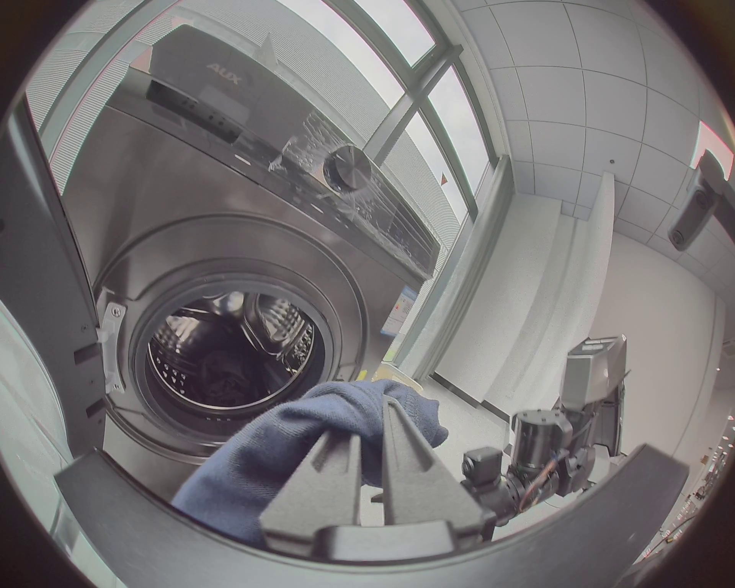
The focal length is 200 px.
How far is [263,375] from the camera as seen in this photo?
0.474 m

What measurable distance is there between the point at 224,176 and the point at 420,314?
6.698ft

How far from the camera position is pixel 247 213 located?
18.5 centimetres

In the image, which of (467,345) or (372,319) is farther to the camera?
(467,345)

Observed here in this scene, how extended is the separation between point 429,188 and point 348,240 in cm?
155.9

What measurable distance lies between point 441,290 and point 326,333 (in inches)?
73.99

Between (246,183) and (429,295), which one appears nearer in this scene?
(246,183)

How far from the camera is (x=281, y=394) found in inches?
15.13

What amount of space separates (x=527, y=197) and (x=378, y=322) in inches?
123.84

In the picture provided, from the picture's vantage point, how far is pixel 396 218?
1.026 ft

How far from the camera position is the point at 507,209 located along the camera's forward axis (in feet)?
7.304

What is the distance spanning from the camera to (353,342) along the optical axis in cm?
37.2

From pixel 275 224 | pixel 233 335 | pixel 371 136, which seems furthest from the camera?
pixel 371 136

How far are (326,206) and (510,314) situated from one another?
100.15 inches

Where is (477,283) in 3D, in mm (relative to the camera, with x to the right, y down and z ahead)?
(1349, -136, 2244)

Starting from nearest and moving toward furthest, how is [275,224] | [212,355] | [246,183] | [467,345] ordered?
[246,183], [275,224], [212,355], [467,345]

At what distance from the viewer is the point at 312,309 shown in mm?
285

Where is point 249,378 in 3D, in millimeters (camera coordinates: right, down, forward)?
(-271, 194, 401)

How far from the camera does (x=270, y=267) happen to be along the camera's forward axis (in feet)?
0.764

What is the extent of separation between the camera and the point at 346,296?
12.57 inches

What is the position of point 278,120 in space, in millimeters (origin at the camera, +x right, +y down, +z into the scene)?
(-93, -183, 156)

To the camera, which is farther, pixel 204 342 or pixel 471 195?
pixel 471 195

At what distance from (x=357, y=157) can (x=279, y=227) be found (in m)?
0.132
